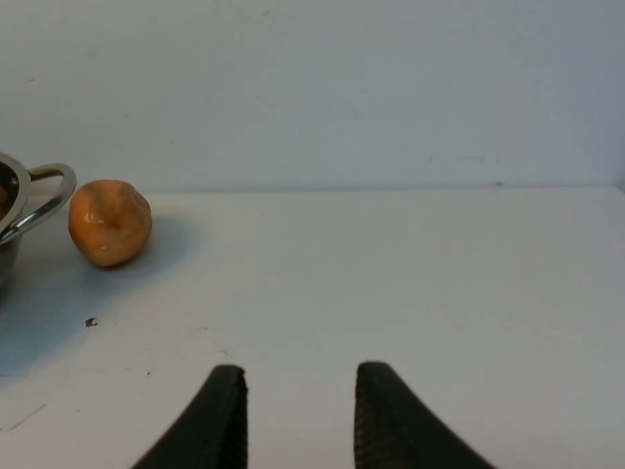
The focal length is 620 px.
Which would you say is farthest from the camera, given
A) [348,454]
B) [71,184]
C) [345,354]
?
[71,184]

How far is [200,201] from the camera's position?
582 mm

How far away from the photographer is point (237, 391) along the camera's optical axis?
0.336ft

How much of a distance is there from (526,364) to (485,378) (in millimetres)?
28

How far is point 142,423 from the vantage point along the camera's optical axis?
1.115ft

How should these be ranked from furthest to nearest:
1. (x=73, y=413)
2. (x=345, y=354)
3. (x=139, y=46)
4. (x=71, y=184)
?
(x=139, y=46), (x=71, y=184), (x=345, y=354), (x=73, y=413)

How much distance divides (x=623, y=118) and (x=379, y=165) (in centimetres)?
20.9

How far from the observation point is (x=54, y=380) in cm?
37.1

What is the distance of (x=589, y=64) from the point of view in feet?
1.73

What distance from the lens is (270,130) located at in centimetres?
56.7

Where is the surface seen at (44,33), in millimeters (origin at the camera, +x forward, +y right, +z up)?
(527, -231, 174)

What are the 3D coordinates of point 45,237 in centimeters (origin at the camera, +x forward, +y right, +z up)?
(52.9, -23.3, -0.3)

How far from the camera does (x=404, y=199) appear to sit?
0.57 metres

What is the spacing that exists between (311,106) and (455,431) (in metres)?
0.32

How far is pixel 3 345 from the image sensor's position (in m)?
0.40

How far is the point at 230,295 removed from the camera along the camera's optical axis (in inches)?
17.51

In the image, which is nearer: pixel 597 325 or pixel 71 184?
pixel 597 325

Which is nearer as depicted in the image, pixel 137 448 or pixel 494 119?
pixel 137 448

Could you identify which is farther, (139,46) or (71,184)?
(139,46)

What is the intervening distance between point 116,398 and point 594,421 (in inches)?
10.44

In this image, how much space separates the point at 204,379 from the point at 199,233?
0.18m

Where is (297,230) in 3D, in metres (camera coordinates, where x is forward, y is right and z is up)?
(0.526, -0.013, 0.003)

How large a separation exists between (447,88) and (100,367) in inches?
14.24
